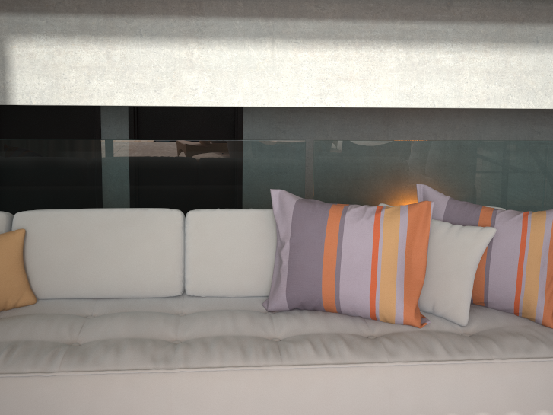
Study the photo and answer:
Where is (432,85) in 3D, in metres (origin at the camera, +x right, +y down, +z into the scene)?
(0.79, -0.62, 3.38)

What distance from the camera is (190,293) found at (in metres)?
2.98

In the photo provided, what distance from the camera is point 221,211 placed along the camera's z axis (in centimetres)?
303

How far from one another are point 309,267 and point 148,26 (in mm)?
1425

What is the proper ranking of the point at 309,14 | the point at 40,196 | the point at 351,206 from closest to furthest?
1. the point at 351,206
2. the point at 309,14
3. the point at 40,196

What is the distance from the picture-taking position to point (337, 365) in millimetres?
2341

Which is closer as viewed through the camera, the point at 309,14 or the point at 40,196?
the point at 309,14

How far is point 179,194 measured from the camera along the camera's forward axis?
153 inches

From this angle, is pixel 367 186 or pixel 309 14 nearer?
pixel 309 14

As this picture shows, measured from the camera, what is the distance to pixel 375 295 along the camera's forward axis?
8.69ft

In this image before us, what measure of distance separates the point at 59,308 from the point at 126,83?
1107mm

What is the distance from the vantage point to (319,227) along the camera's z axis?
276 cm

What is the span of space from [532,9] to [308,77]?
3.94 ft

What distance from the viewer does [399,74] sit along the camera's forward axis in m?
3.35

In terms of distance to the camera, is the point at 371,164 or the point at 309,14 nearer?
the point at 309,14

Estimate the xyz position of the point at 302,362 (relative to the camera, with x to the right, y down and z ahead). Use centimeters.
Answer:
(9, 53, 235)

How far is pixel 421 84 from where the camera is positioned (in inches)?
133

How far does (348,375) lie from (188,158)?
1.89 m

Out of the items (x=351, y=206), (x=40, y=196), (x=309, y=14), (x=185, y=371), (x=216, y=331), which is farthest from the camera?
(x=40, y=196)

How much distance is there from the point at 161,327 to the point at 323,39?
1596mm

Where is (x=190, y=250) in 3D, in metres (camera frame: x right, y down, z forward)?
(-0.38, 0.18, 2.97)

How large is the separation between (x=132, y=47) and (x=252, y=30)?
0.59 metres

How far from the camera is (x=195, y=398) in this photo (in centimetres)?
231
